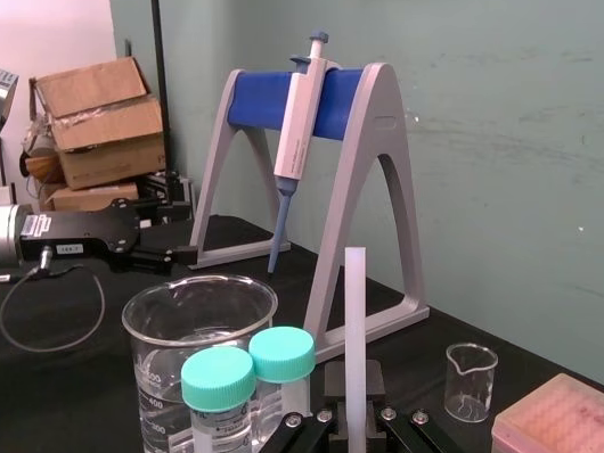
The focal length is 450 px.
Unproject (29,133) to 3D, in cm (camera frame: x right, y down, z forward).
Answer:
(-100.8, -34.5, 169.2)

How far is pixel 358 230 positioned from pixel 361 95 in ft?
2.055

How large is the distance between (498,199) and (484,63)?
21.9 cm

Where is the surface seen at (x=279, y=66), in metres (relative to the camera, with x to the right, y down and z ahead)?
(-0.057, -0.413, 1.150)

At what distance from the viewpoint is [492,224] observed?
28.77 inches

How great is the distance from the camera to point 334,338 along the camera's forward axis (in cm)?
44.2

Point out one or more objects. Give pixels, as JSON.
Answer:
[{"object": "stirring rod", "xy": [356, 321]}]

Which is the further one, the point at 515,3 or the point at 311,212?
the point at 311,212

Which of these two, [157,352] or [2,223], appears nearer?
[157,352]

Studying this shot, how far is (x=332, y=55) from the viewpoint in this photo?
0.977 metres

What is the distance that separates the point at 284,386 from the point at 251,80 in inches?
17.39

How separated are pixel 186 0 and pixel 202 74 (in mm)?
261

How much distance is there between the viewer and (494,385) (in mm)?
389

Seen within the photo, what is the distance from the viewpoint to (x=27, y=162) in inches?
79.99

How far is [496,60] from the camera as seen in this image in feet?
2.201

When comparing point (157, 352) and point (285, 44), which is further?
point (285, 44)

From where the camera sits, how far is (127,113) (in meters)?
1.753

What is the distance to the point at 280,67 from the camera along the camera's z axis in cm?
115.1
